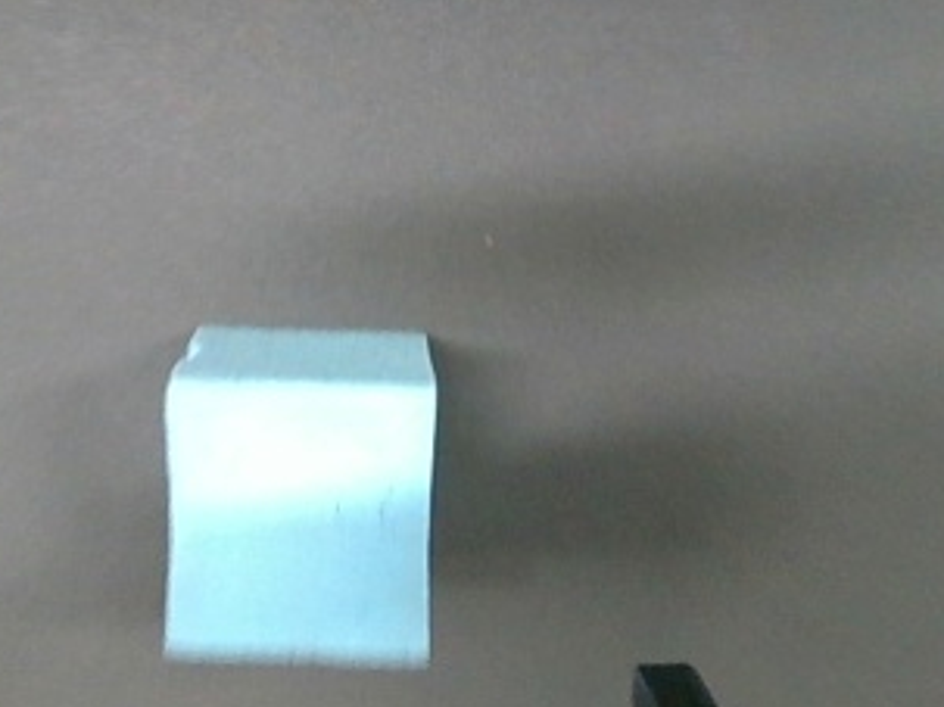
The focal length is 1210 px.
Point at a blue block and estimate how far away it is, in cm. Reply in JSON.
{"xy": [300, 431], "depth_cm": 25.4}
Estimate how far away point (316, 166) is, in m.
0.301
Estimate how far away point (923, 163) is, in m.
0.300
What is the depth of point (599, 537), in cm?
31.5
